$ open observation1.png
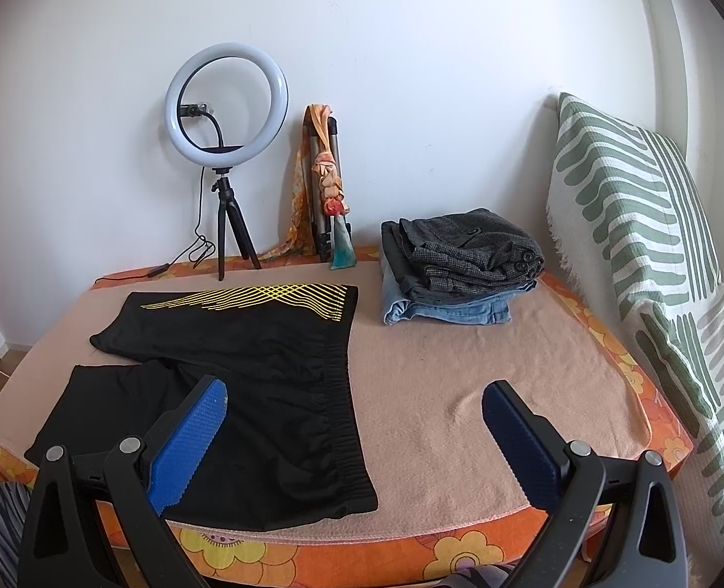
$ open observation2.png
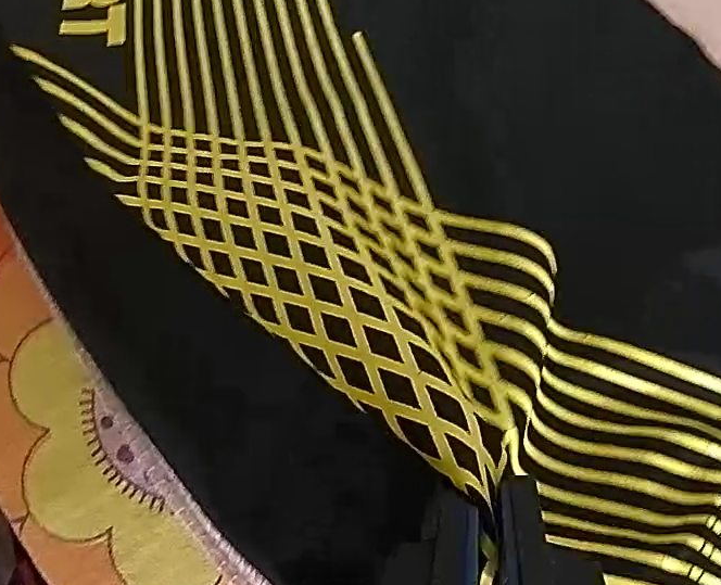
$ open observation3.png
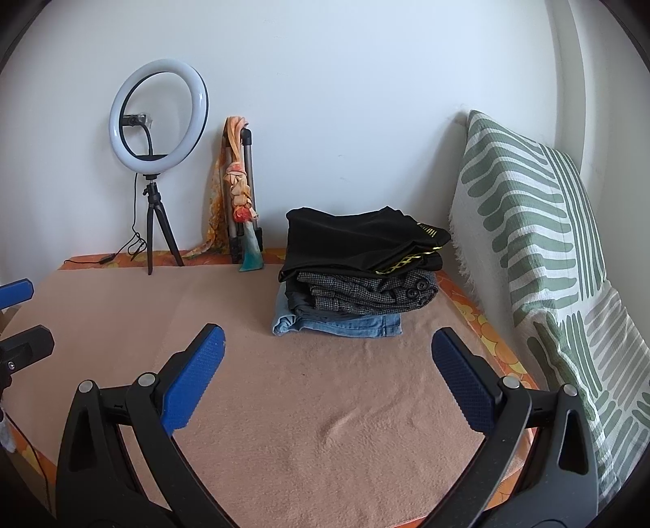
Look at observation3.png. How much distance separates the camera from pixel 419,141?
Maybe 55.9 centimetres.
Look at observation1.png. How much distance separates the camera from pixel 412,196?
Somewhere near 67.6 centimetres.
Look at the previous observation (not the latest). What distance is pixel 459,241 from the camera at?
It's about 18.5 centimetres away.
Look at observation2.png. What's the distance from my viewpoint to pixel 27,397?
Depth: 17.2 centimetres.
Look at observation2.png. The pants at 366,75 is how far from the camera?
It's about 20.7 centimetres away.
